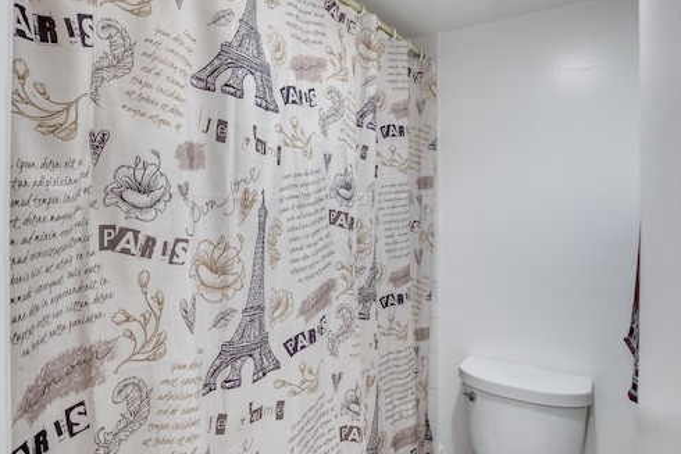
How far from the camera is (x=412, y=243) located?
166 centimetres

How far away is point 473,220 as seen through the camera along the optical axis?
1.63m

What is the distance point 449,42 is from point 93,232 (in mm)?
1631

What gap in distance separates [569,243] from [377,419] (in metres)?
1.04

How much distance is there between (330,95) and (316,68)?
9cm

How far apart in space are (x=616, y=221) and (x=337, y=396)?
121 cm

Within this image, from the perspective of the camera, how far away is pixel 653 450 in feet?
1.42

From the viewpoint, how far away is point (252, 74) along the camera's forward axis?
919 millimetres

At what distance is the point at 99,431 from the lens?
70cm

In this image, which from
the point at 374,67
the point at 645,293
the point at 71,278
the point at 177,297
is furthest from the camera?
the point at 374,67

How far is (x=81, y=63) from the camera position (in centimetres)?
62

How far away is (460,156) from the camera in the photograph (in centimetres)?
165

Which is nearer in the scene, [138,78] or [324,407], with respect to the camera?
[138,78]

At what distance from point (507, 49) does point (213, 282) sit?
152 centimetres

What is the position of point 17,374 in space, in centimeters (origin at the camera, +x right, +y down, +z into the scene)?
(-51, 23, 60)

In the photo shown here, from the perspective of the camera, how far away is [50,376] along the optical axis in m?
0.64

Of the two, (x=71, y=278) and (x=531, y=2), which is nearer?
(x=71, y=278)

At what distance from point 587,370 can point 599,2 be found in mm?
1429

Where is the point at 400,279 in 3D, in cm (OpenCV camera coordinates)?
(27, 23, 158)

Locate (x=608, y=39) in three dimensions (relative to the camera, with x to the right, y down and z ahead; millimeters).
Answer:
(1032, -724, 1317)

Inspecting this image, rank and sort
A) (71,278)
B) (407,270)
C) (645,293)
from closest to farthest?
(645,293), (71,278), (407,270)

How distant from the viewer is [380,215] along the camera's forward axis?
153 centimetres

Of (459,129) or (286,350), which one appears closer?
(286,350)
